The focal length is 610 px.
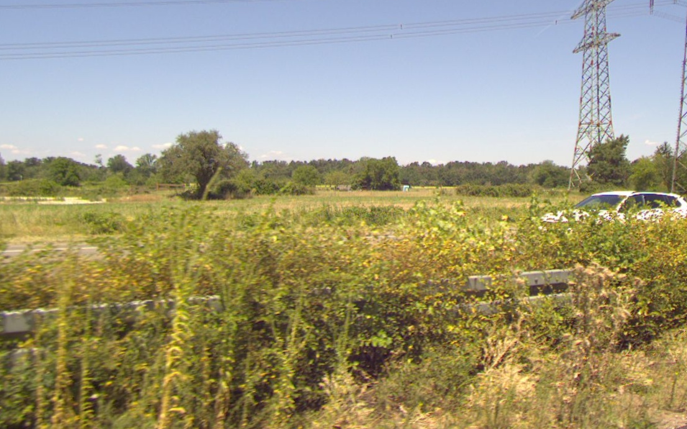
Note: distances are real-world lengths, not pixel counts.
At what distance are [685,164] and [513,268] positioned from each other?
272 ft

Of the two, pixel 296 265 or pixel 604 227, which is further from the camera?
pixel 604 227

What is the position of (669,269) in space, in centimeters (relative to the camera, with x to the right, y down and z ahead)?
(290, 47, 524)

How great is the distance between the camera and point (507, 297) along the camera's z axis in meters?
4.48

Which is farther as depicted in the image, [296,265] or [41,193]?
[41,193]

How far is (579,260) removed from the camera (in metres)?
4.97

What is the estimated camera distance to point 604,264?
4771 mm

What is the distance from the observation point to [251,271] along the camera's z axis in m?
3.48

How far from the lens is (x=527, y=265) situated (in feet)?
15.9

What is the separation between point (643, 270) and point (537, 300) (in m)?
1.12

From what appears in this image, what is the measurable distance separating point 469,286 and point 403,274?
66cm

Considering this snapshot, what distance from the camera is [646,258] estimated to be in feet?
15.8

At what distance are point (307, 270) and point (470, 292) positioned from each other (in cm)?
133

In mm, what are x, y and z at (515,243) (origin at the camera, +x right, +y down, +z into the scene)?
(1445, 230, 5022)

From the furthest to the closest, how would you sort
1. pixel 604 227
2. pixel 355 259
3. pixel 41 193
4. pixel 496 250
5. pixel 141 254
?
pixel 41 193 → pixel 604 227 → pixel 496 250 → pixel 355 259 → pixel 141 254

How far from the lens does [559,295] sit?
460 cm

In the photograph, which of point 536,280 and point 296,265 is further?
point 536,280

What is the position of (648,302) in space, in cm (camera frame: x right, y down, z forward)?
(261, 73, 507)

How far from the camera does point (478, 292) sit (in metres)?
4.42

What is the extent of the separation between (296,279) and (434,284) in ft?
3.28

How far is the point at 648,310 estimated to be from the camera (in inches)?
186

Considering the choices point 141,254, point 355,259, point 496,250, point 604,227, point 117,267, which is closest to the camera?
point 141,254

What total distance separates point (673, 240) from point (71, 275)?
4.49 metres
